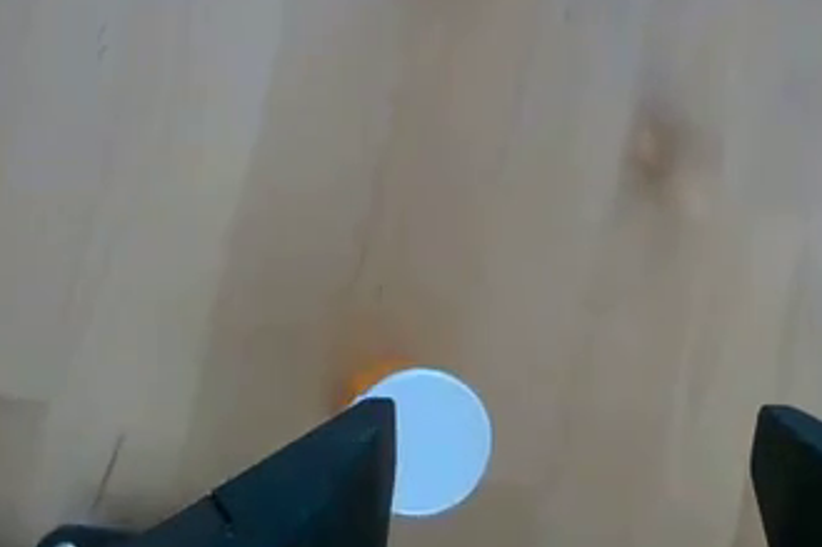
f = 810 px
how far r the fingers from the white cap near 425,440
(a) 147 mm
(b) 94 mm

a

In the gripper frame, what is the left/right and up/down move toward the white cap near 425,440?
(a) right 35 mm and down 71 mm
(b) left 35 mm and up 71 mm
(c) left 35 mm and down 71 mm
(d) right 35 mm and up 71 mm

c

